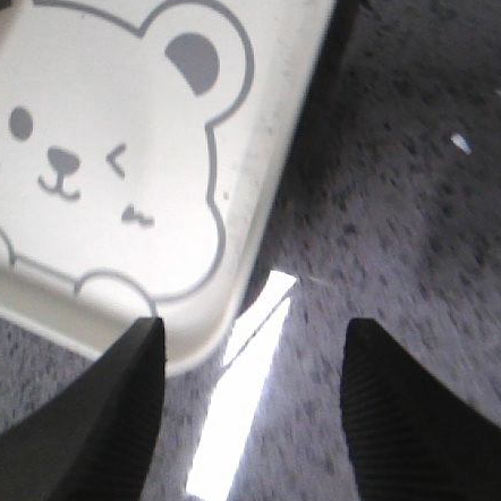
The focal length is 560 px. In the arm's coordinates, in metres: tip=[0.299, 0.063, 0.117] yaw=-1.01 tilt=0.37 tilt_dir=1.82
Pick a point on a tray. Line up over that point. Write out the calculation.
Tray: pixel (92, 149)
Where the gripper would land: (309, 288)
Error right in the image ≈ -0.070 m
Error up in the image ≈ 0.036 m
Image right, in the arm's axes = (cos(yaw), sin(yaw)) = (cos(-1.01), sin(-1.01)) = (0.532, -0.847)
Image up, in the arm's axes = (-sin(yaw), cos(yaw)) = (0.847, 0.532)
Move = error right × image right + error up × image up = -0.070 × (0.532, -0.847) + 0.036 × (0.847, 0.532) = (-0.007, 0.078) m
New position = tip + move = (0.299, 0.063) + (-0.007, 0.078) = (0.292, 0.141) m
Length of the move = √((-0.007)² + 0.078²) = 0.078 m
Lined up before the move (within 0.02 m)? 0.078 ≥ 0.02, so no
